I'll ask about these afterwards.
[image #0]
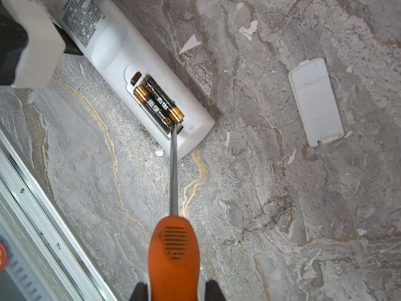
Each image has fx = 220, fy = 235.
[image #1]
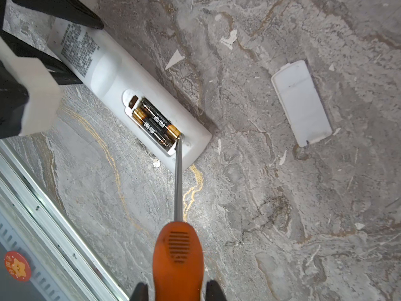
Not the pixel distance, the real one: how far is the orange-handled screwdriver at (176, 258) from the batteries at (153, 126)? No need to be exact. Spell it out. fourteen centimetres
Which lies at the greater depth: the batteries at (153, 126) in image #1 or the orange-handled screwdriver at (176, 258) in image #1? the batteries
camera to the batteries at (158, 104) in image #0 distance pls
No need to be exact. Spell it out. nineteen centimetres
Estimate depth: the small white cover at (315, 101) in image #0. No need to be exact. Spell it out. seventeen centimetres
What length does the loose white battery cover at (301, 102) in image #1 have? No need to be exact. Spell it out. six centimetres
